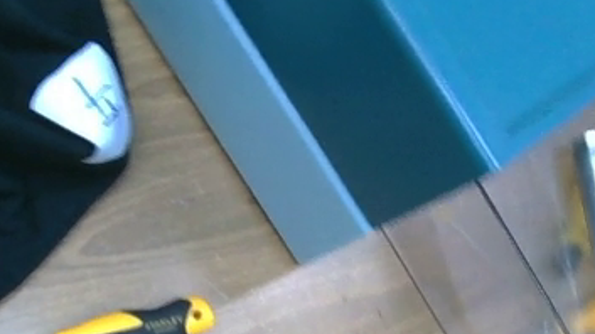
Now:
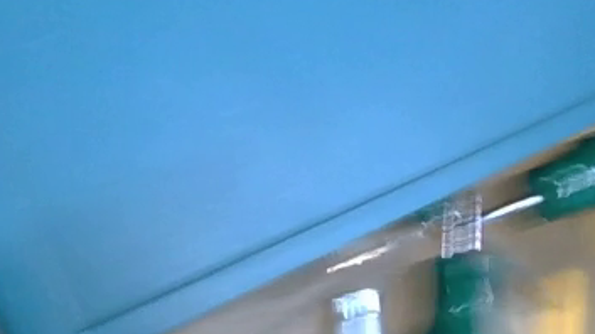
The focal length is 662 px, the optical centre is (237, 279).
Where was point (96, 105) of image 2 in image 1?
out of view
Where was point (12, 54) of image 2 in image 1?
out of view
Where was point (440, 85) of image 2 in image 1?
out of view
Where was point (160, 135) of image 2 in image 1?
out of view
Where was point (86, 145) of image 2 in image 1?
out of view
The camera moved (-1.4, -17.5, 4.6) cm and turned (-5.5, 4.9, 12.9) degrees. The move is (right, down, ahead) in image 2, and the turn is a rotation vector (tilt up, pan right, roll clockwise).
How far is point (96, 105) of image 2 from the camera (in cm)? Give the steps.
In image 1: out of view, so can't triangulate
Depth by eye ~ 15.9 cm
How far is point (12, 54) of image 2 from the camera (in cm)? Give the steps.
In image 1: out of view, so can't triangulate
Depth by eye ~ 15.4 cm
